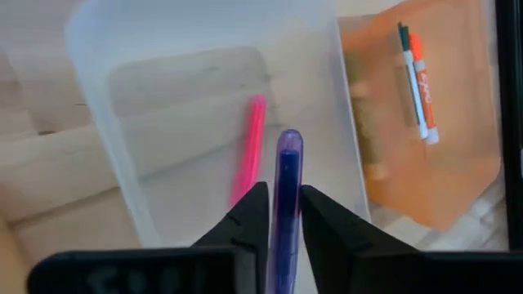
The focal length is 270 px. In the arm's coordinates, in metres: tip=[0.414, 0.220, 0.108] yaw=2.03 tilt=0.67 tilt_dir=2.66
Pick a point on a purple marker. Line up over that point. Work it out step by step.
Purple marker: pixel (285, 184)
Going straight down, the gripper lands at: (209, 179)
Gap right in the image ≈ -0.007 m (measured parallel to the ground, though from here the point appears right of the landing spot)
Gap up in the image ≈ 0.006 m
Image right, in the arm's axes = (cos(yaw), sin(yaw)) = (cos(2.03), sin(2.03)) = (-0.443, 0.896)
Image up, in the arm's axes = (-sin(yaw), cos(yaw)) = (-0.896, -0.443)
Move = gap right · image right + gap up · image up = -0.007 · (-0.443, 0.896) + 0.006 · (-0.896, -0.443) = (-0.002, -0.009) m
New position = tip + move = (0.414, 0.220) + (-0.002, -0.009) = (0.412, 0.211) m
Length of the move = √((-0.002)² + (-0.009)²) = 0.009 m
Lined up before the move (within 0.02 m)? 0.009 < 0.02, so yes
